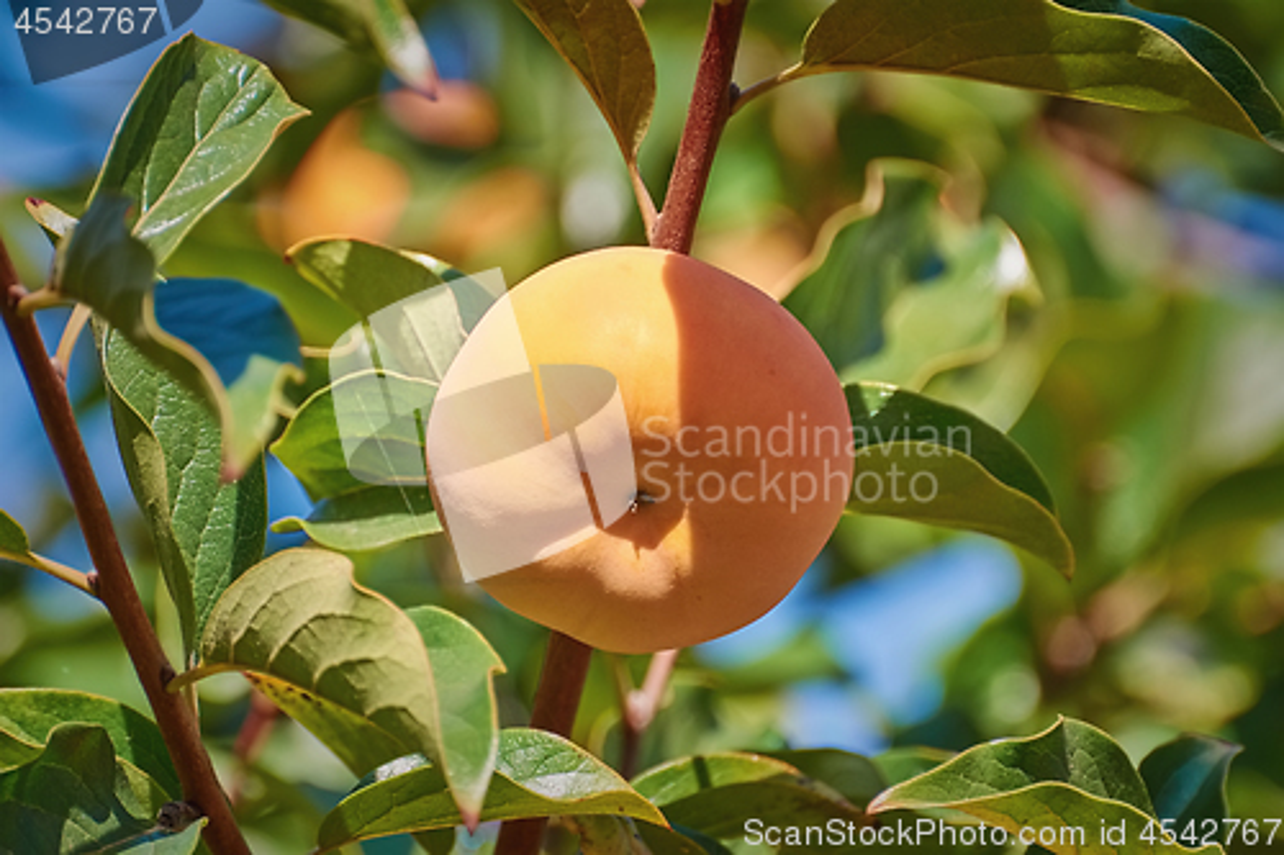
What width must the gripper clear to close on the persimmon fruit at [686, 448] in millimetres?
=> roughly 71 mm
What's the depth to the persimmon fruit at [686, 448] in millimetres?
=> roughly 293 mm
